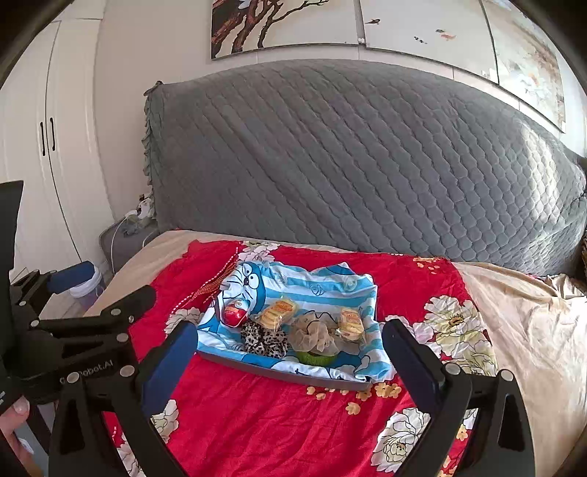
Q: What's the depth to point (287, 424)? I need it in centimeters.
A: About 25.9 centimeters from the camera.
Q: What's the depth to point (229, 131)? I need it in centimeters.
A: About 60.2 centimeters from the camera.
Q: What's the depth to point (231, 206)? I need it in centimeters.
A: About 70.7 centimeters from the camera.
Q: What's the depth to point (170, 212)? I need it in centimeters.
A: About 77.1 centimeters from the camera.
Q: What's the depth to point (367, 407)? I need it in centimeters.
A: About 26.3 centimeters from the camera.
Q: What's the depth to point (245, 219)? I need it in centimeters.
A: About 71.6 centimeters from the camera.
